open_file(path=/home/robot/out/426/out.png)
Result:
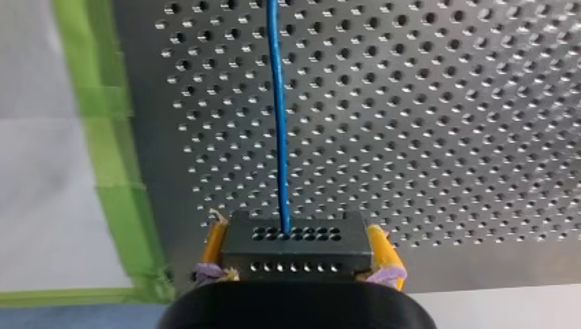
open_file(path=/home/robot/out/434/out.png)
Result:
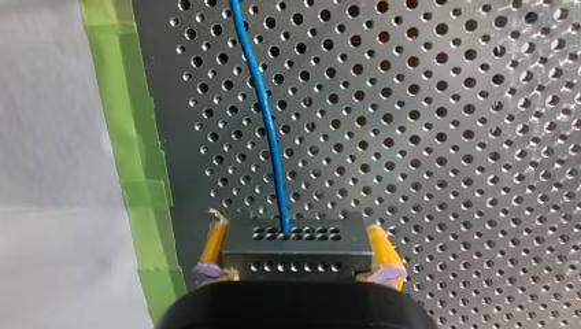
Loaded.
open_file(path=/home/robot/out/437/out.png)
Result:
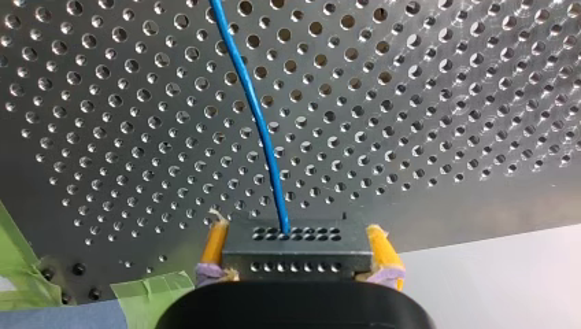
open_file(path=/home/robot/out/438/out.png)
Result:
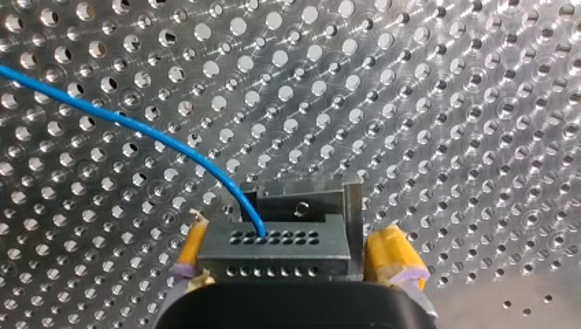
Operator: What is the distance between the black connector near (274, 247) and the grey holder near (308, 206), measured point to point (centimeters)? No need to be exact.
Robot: about 2 centimeters
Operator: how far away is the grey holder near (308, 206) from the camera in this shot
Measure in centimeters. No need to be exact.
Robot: about 12 centimeters
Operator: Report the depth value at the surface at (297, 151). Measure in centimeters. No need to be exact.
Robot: about 25 centimeters
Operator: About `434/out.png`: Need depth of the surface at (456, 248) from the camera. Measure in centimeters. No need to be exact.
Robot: about 36 centimeters
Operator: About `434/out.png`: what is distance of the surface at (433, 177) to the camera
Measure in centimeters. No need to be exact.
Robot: about 33 centimeters
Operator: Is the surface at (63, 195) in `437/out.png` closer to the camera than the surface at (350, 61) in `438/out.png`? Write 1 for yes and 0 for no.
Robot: 0
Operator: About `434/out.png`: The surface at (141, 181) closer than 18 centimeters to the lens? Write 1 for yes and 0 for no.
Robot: 0
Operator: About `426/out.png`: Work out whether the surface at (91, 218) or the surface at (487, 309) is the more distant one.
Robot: the surface at (487, 309)
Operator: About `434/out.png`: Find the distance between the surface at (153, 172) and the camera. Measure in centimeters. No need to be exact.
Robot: about 35 centimeters
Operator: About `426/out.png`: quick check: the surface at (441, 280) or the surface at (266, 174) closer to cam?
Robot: the surface at (266, 174)
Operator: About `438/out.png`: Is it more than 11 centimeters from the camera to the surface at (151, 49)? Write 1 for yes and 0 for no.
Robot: 1
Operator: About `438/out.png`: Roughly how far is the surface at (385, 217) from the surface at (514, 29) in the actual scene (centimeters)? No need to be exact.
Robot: about 13 centimeters
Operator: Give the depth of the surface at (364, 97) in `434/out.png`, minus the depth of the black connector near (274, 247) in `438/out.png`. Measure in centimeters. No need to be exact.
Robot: 21 centimeters
